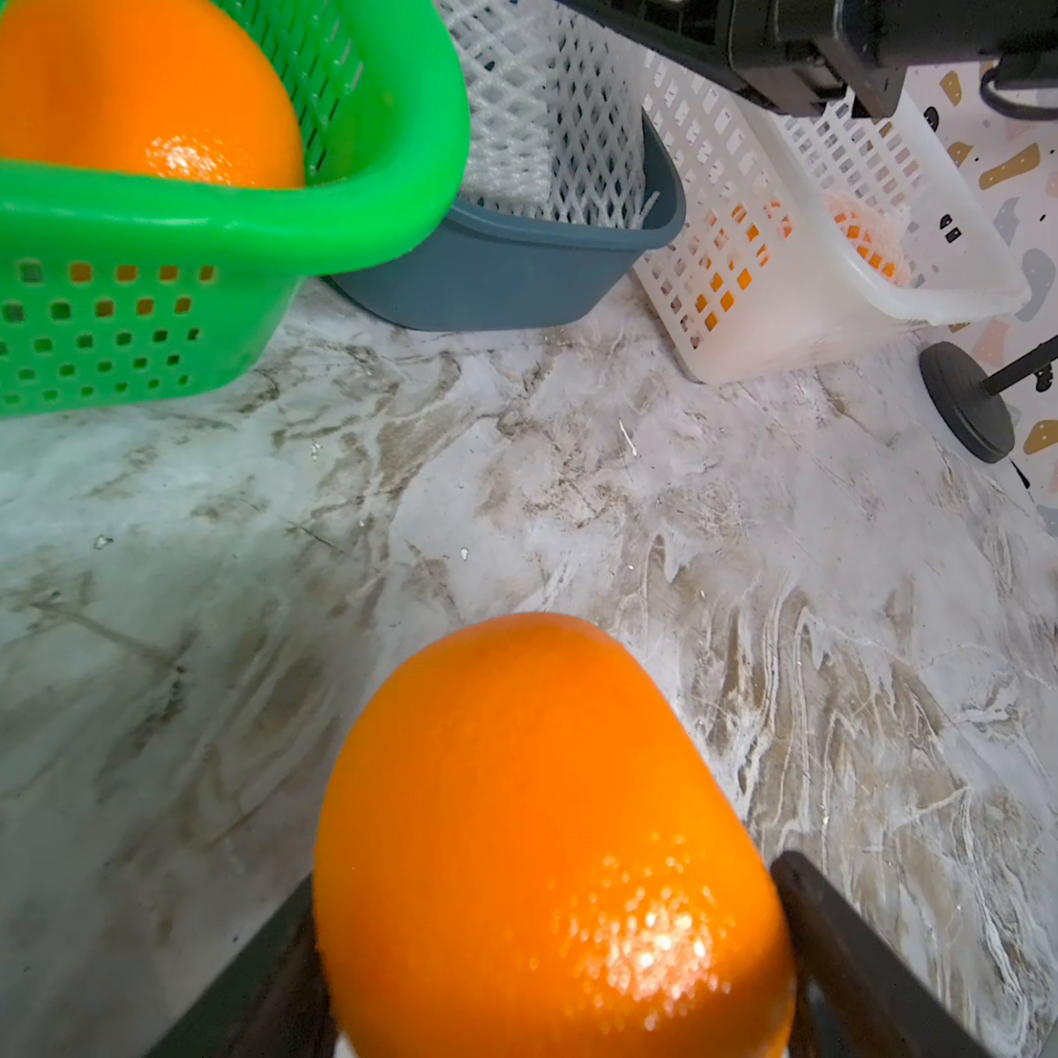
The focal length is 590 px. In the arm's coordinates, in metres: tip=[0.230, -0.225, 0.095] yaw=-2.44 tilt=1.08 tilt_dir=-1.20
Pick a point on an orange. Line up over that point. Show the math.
Orange: at (546, 897)
Going straight down, the gripper lands at: (557, 886)
Gap right in the image ≈ -0.018 m
Gap up in the image ≈ -0.002 m
Image right, in the arm's axes = (cos(yaw), sin(yaw)) = (cos(-2.44), sin(-2.44)) = (-0.764, -0.645)
Image up, in the arm's axes = (-sin(yaw), cos(yaw)) = (0.645, -0.764)
Move = gap right × image right + gap up × image up = -0.018 × (-0.764, -0.645) + (-0.002) × (0.645, -0.764) = (0.012, 0.013) m
Target = tip + move = (0.230, -0.225) + (0.012, 0.013) = (0.242, -0.212) m
Distance to move = √(0.012² + 0.013²) = 0.018 m
Lined up to begin with (within 0.02 m)? 0.018 < 0.02, so yes
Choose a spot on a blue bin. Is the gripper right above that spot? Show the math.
Blue bin: at (499, 273)
Going straight down, the gripper lands at: (557, 886)
Gap right in the image ≈ -0.003 m
Gap up in the image ≈ 0.176 m
Image right, in the arm's axes = (cos(yaw), sin(yaw)) = (cos(-2.44), sin(-2.44)) = (-0.764, -0.645)
Image up, in the arm's axes = (-sin(yaw), cos(yaw)) = (0.645, -0.764)
Move = gap right × image right + gap up × image up = -0.003 × (-0.764, -0.645) + 0.176 × (0.645, -0.764) = (0.116, -0.133) m
Target = tip + move = (0.230, -0.225) + (0.116, -0.133) = (0.346, -0.358) m
Distance to move = √(0.116² + (-0.133)²) = 0.176 m
Lined up (within 0.02 m)? 0.176 ≥ 0.02, so no
